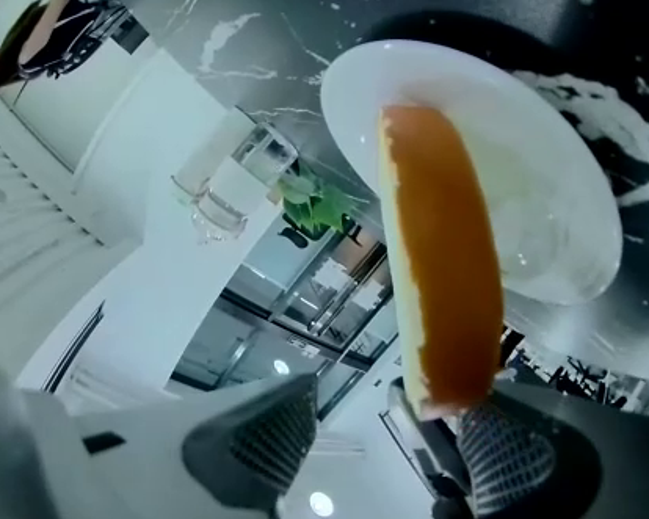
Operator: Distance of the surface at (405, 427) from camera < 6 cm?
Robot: Nope
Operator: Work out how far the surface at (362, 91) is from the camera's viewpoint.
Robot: Roughly 7.2 cm.
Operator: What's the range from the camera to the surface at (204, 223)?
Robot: Roughly 34.0 cm from the viewpoint.
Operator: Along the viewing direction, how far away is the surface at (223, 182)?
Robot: I'd say 32.4 cm.
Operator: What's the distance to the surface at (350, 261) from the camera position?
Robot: Depth: 389.6 cm.
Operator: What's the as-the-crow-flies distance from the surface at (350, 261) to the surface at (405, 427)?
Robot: Approximately 376.6 cm.
